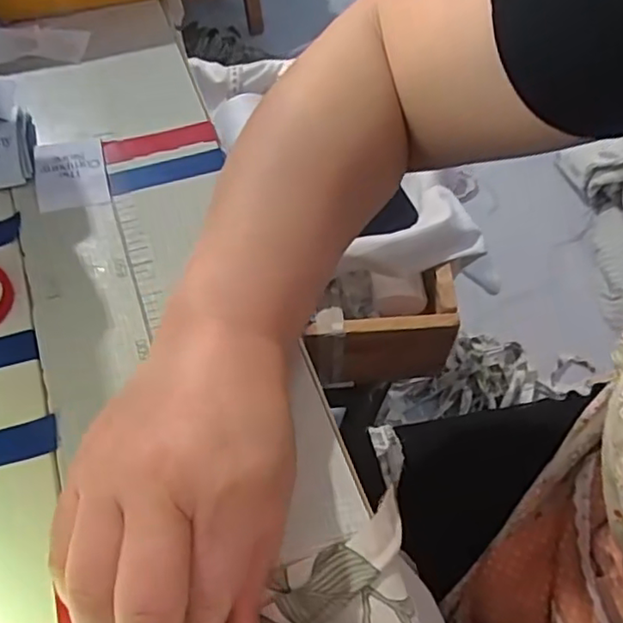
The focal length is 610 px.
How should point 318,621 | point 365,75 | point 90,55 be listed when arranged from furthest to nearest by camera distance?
1. point 90,55
2. point 365,75
3. point 318,621

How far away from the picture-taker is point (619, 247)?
52.11 inches

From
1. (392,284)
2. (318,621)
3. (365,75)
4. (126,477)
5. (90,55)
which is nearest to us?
(126,477)

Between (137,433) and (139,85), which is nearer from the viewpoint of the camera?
(137,433)

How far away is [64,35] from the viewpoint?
0.403 m

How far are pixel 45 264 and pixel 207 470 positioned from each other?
0.175 metres

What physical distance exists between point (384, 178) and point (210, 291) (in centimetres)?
12.3

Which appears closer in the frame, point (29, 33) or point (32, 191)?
point (32, 191)

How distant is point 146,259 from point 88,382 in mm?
75

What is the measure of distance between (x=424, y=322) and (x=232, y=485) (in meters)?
0.413

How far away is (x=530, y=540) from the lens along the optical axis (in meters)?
0.406

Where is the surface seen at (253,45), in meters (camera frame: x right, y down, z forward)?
(-0.168, -0.719, 1.769)

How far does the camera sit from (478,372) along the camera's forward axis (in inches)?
42.80

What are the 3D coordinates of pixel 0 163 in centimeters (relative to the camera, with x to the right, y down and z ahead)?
(-16.9, -7.9, 32.6)

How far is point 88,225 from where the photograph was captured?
31.9 centimetres

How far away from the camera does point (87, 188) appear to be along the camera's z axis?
33.1cm

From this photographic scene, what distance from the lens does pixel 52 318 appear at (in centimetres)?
28.5

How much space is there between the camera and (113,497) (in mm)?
179

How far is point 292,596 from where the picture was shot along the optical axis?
219 mm

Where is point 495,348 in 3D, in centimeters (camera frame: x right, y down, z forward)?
(33.0, 7.4, 115.5)

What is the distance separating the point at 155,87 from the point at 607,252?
1.160 metres

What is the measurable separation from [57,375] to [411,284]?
0.401 m

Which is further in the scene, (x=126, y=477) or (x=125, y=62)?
(x=125, y=62)
